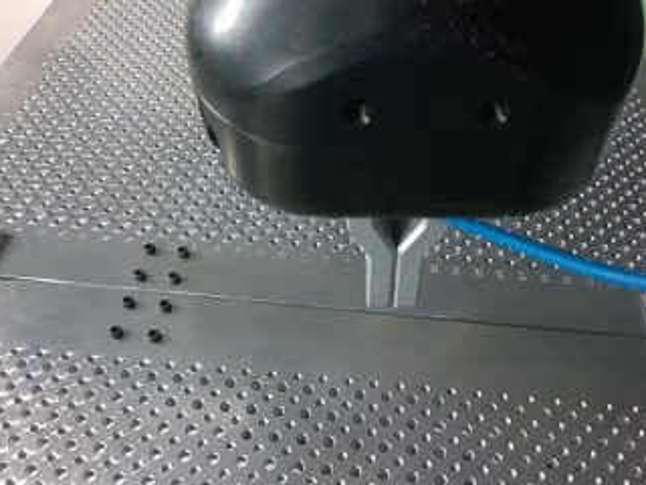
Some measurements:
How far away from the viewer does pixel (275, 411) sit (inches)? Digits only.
18.0
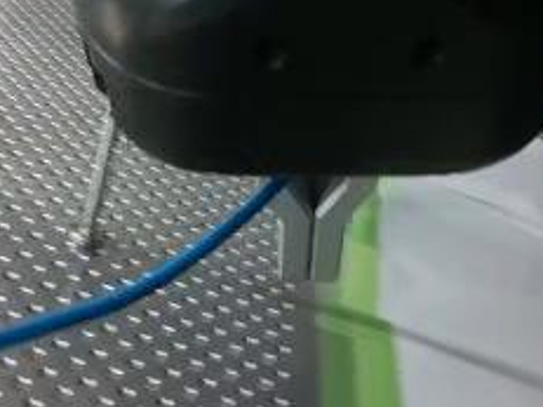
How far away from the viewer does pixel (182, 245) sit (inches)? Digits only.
18.2
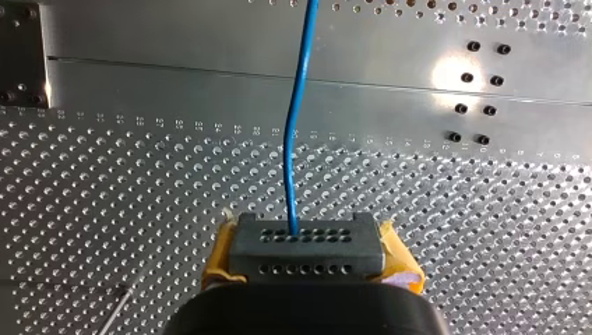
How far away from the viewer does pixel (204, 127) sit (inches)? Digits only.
17.2
